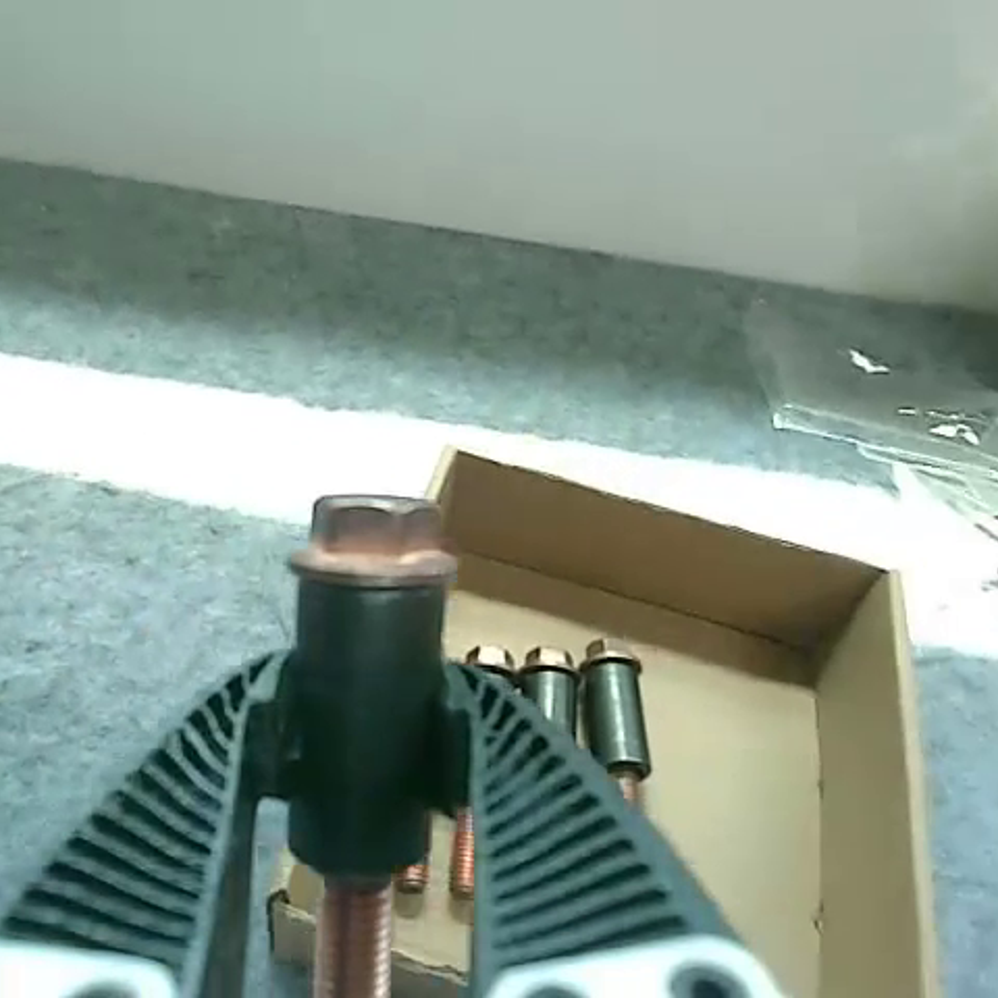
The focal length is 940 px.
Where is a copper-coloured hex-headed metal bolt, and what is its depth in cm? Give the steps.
Position in the image: (610, 670)
Edges: (584, 725), (644, 719)
Apparent size = √((644 - 584)² + (725 - 719)²) = 60 px
Actual size ≈ 1.8 cm
Depth = focal length × actual size / apparent size = 940 × 1.8 / 60 = 28.2 cm
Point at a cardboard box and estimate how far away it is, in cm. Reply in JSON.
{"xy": [780, 701], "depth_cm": 31.6}
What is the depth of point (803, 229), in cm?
46.6
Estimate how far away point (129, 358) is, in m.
0.39
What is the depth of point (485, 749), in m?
0.11
